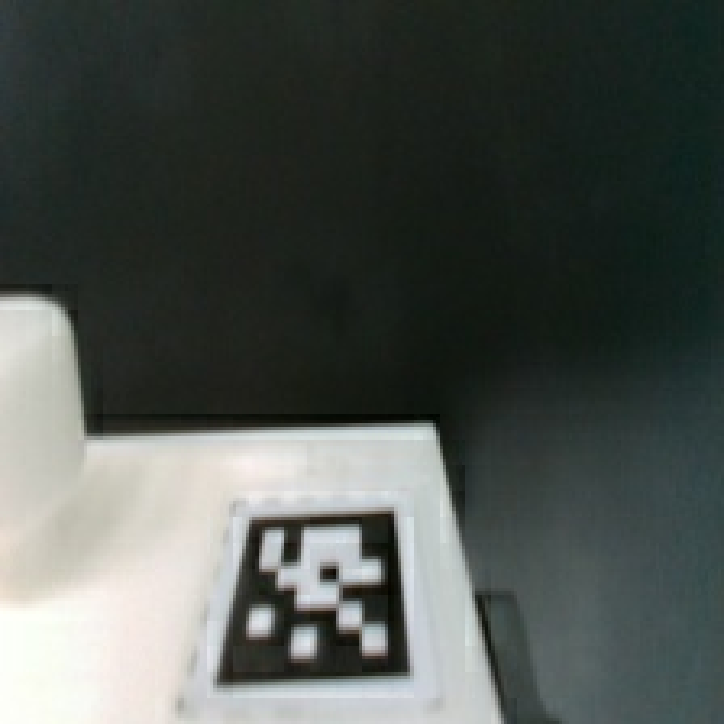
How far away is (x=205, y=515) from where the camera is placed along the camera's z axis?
80mm

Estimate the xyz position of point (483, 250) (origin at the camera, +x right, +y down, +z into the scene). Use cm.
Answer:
(2.2, -1.1, 9.5)

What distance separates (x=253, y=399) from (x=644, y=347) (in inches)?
2.96

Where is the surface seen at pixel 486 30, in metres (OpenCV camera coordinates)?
(0.021, -0.033, 0.091)

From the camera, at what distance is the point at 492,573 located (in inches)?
4.04

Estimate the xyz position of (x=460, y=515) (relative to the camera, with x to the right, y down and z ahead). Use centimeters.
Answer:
(1.8, 1.8, 10.1)

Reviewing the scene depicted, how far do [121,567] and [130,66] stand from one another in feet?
0.16

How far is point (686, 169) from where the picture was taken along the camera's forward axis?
0.313 feet

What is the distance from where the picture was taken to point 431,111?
92mm

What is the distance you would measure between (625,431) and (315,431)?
0.06 m

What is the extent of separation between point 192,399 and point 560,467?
0.07 m

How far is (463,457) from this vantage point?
0.10m

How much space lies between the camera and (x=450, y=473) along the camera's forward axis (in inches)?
3.93

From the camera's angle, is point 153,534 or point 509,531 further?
point 509,531

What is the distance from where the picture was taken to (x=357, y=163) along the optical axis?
3.64 inches

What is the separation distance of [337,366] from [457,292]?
0.078ft

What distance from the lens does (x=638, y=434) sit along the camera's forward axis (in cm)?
10.1

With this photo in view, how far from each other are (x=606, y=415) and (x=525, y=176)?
0.03 metres

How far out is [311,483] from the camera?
83 millimetres
